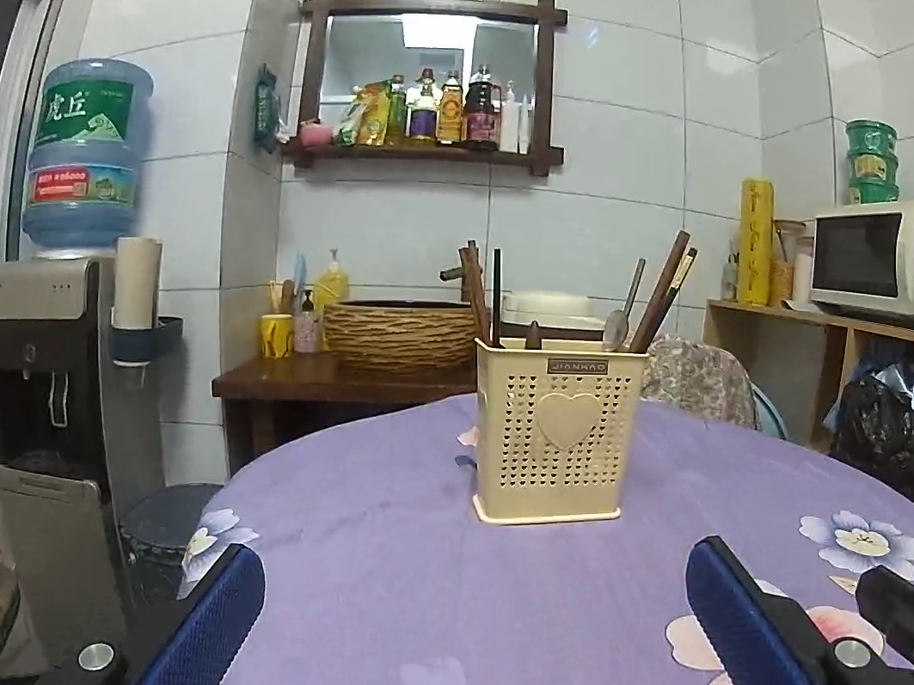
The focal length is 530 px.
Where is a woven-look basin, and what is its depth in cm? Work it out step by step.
Pixel: (385, 332)
Opposite edges: (398, 301), (398, 369)
Size in pixels = 369 − 301 = 68 px
True size ≈ 13.8 cm
Distance = focal length × true size / size in pixels = 530 × 13.8 / 68 = 107.6 cm
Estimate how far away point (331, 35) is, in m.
1.272
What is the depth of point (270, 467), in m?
0.543
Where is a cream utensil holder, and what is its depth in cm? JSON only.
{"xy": [557, 409], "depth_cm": 43.5}
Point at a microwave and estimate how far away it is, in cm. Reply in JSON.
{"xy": [877, 258], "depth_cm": 88.5}
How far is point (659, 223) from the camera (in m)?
1.463
